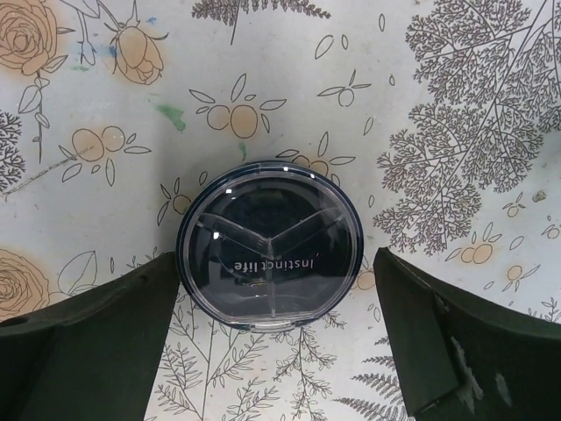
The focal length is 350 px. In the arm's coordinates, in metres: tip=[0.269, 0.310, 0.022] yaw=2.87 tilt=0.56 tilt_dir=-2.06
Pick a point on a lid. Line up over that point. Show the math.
Lid: at (272, 241)
Where the gripper would land: (277, 258)
Gap right in the picture ≈ -0.003 m
Gap up in the picture ≈ 0.012 m
Picture right, in the arm's axes = (cos(yaw), sin(yaw)) = (cos(2.87), sin(2.87)) = (-0.963, 0.268)
Picture up, in the arm's axes = (-sin(yaw), cos(yaw)) = (-0.268, -0.963)
Move = gap right * picture right + gap up * picture up = -0.003 * (-0.963, 0.268) + 0.012 * (-0.268, -0.963) = (0.000, -0.012) m
Goal = tip + move = (0.269, 0.310) + (0.000, -0.012) = (0.269, 0.298) m
Distance to move = sqrt(0.000^2 + (-0.012)^2) = 0.012 m
Already lined up (within 0.02 m)? 0.012 < 0.02, so yes
